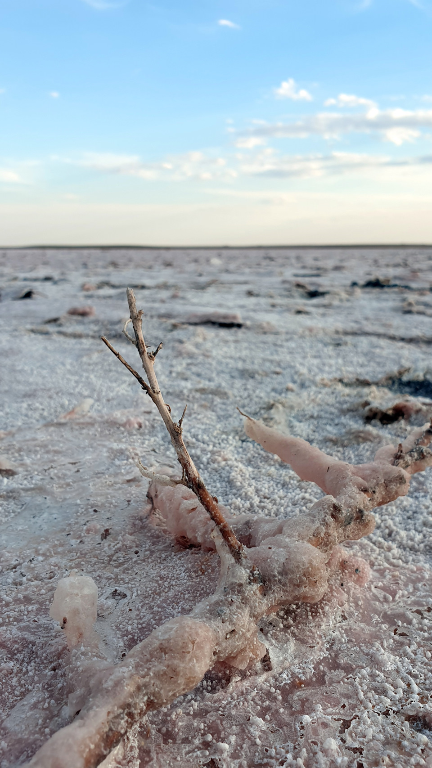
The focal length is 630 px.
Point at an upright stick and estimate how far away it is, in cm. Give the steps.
Position in the image: (174, 428)
Edges: (128, 288), (236, 560)
Size in the image = sqrt((236 - 128)^2 + (560 - 288)^2) = 293 px
Physical size ≈ 14.7 cm
Distance from the camera = focal length * physical size / size in the image = 630 * 14.7 / 293 = 31.6 cm
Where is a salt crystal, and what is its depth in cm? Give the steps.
Position in the image: (76, 609)
Edges: (72, 575), (80, 644)
Size in the image = sqrt((80 - 72)^2 + (644 - 575)^2) = 69 px
Physical size ≈ 3.6 cm
Distance from the camera = focal length * physical size / size in the image = 630 * 3.6 / 69 = 32.9 cm
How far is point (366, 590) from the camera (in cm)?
38.2
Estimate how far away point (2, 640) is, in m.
0.329
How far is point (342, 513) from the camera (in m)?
0.370
